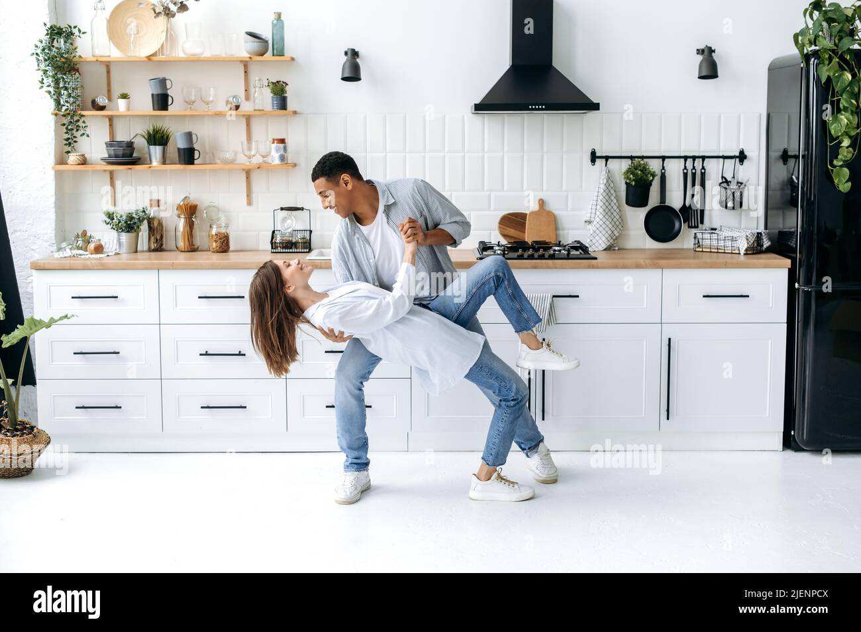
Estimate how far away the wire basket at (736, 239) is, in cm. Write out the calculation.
Edges: (693, 238), (770, 243)
Real size ≈ 36.1 cm
Size in pixels = √((770 - 693)² + (243 - 238)²) = 77 px
Focal length ≈ 900 px
Distance from the camera = focal length · real size / size in pixels = 900 · 36.1 / 77 = 421.9 cm
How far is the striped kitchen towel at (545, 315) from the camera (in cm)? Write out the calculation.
Edges: (533, 293), (542, 333)
Real size ≈ 18.0 cm
Size in pixels = √((542 - 533)² + (333 - 293)²) = 41 px
Distance from the camera = focal length · real size / size in pixels = 900 · 18.0 / 41 = 395.1 cm
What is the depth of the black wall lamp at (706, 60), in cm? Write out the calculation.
Edges: (707, 45), (708, 80)
Real size ≈ 16.8 cm
Size in pixels = √((708 - 707)² + (80 - 45)²) = 35 px
Distance from the camera = focal length · real size / size in pixels = 900 · 16.8 / 35 = 432.0 cm
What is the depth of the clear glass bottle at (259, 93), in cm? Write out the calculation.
Edges: (259, 77), (258, 110)
Real size ≈ 15.9 cm
Size in pixels = √((259 - 258)² + (110 - 77)²) = 33 px
Distance from the camera = focal length · real size / size in pixels = 900 · 15.9 / 33 = 433.6 cm
